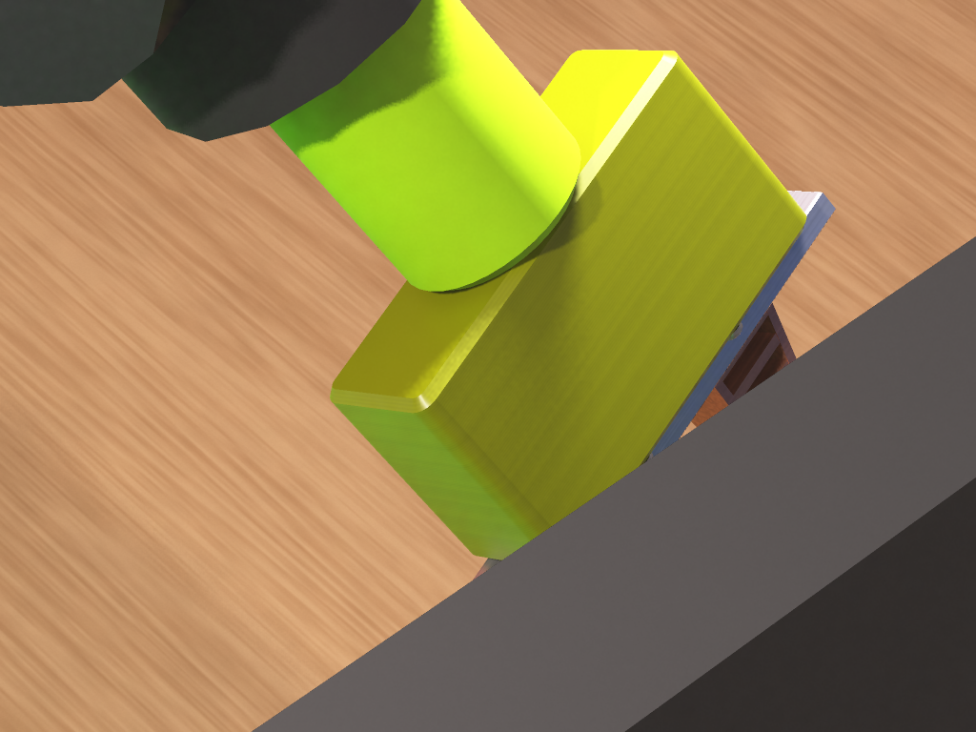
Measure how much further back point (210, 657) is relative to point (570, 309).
Roughly 3.4 feet.
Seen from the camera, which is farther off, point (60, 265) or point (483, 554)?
Point (60, 265).
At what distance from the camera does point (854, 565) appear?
Roughly 1.1 feet.
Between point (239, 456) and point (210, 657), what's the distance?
Roughly 0.4 feet.
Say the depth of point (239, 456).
Roughly 6.3 feet.
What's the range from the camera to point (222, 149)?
Roughly 6.7 feet.
